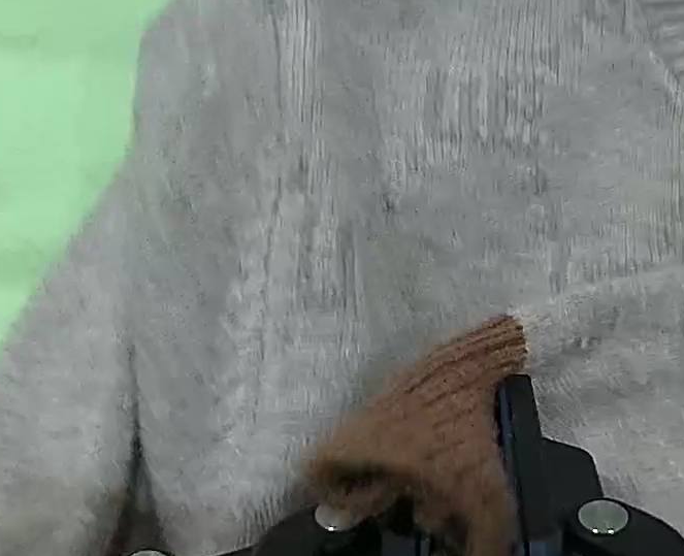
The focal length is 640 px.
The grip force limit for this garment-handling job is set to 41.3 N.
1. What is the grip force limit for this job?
The grip force limit is 41.3 N.
2. Estimate, in the real 3D scene, the distance from pixel (230, 238) to the sweater at pixel (440, 176). A rough figure will do.
Looks like 6 centimeters.
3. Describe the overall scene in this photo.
A light grey knitted garment fills most of the view, lying on a pale green surface that shows at the upper left. At the bottom, black gripper parts with shiny round fasteners are next to a brown ribbed cuff.
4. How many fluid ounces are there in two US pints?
There are 32 US fluid ounces in two US pints.
5. What's the camera's distance to the sweater at pixel (440, 176)? A rough figure will do.
Depth: 16 centimeters.
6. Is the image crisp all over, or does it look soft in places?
It looks soft and somewhat smeared in places, with much of the fine knit texture blurred.
7. Where along the depth axis is pixel (86, 191), counting from the camera? A rough figure will do.
Maybe 16 centimeters.
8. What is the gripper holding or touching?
The gripper is at a brown ribbed knit cuff, which appears to be held between its black jaws.
